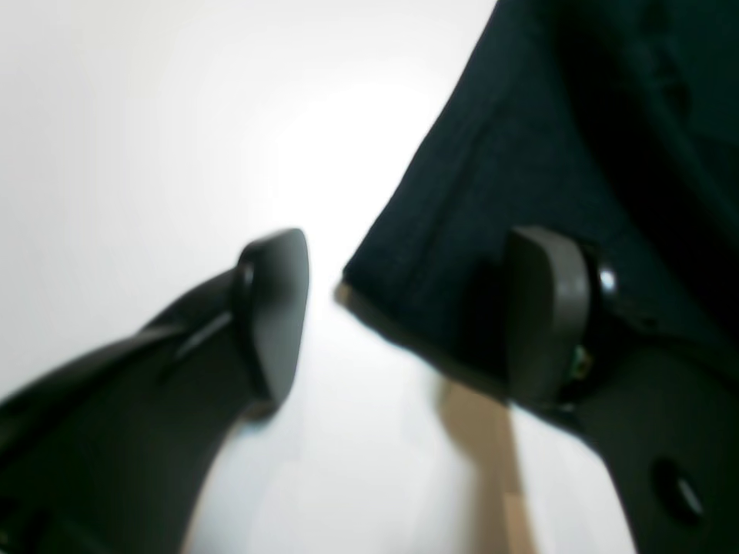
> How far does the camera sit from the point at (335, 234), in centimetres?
approximately 12.6 cm
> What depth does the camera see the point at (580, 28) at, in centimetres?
approximately 16.3 cm
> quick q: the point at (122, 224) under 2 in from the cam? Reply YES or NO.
NO
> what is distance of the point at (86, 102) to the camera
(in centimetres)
approximately 12.7 cm
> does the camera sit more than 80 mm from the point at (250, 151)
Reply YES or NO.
YES
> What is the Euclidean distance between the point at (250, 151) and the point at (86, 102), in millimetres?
approximately 47 mm
